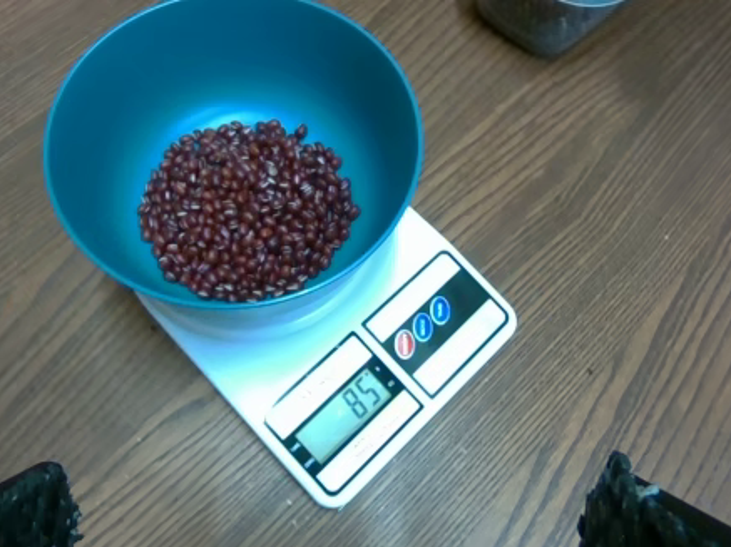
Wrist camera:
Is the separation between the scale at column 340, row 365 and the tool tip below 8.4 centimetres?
no
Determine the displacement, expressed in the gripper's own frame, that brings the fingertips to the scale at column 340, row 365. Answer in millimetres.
right by 1 millimetre, down by 85 millimetres, forward by 175 millimetres
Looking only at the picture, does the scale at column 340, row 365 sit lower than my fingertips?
no
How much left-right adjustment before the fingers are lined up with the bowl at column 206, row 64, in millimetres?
left by 71 millimetres
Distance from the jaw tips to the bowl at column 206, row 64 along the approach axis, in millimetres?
244 millimetres
